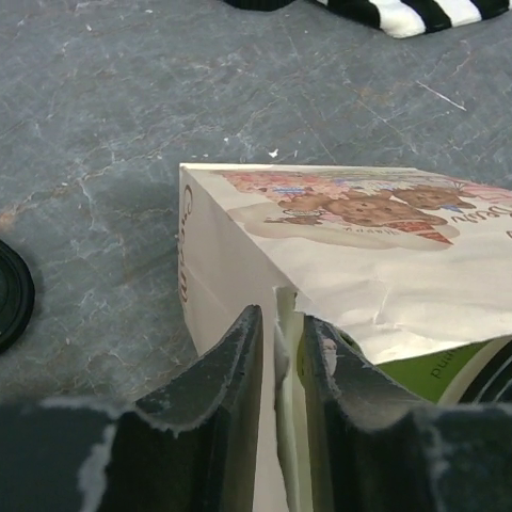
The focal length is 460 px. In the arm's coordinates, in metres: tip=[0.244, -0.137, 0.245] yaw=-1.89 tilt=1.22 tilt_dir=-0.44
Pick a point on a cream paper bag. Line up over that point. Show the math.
Cream paper bag: pixel (426, 267)
Going straight down, the gripper lands at: (281, 315)
Error right in the image ≈ 0.049 m
Error up in the image ≈ 0.017 m
Image right, in the arm's axes = (cos(yaw), sin(yaw)) = (cos(-1.89), sin(-1.89)) = (-0.314, -0.949)
Image up, in the arm's axes = (-sin(yaw), cos(yaw)) = (0.949, -0.314)
Move = error right × image right + error up × image up = 0.049 × (-0.314, -0.949) + 0.017 × (0.949, -0.314) = (0.001, -0.052) m
Goal = tip + move = (0.244, -0.137) + (0.001, -0.052) = (0.245, -0.189) m
Distance to move = √(0.001² + (-0.052)²) = 0.052 m
Lined up already (within 0.02 m)? 0.052 ≥ 0.02, so no
